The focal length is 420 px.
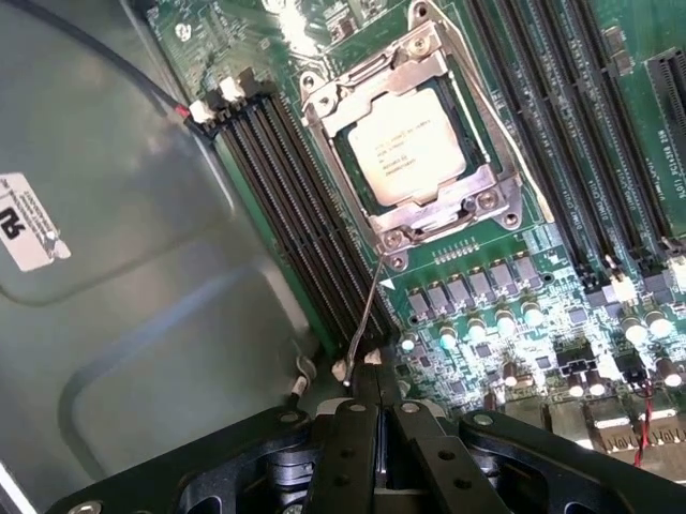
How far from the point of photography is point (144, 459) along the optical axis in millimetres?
140

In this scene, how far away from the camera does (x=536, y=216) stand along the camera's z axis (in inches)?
7.23

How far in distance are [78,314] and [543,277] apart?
0.610ft

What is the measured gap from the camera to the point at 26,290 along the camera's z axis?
0.124 m

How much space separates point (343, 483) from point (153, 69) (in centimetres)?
21.1

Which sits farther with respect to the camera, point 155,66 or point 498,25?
point 155,66

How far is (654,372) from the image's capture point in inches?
7.31

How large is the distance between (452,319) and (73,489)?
0.543ft

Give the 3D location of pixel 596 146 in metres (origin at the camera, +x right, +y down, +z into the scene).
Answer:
(0.100, -0.046, 0.165)

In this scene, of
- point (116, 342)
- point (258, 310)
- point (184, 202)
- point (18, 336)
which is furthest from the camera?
point (258, 310)

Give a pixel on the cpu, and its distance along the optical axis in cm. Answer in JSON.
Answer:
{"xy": [412, 157], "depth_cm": 18.4}

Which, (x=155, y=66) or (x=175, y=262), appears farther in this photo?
(x=155, y=66)

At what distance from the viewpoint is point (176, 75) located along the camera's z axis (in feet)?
0.710

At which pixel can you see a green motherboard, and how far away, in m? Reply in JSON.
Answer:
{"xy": [482, 280], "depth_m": 0.195}

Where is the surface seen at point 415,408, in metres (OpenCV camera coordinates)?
(0.019, 0.039, 0.112)

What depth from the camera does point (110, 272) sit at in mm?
151

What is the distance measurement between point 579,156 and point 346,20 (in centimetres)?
11.3

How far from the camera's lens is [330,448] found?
0.087m

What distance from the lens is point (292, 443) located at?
9.9 centimetres
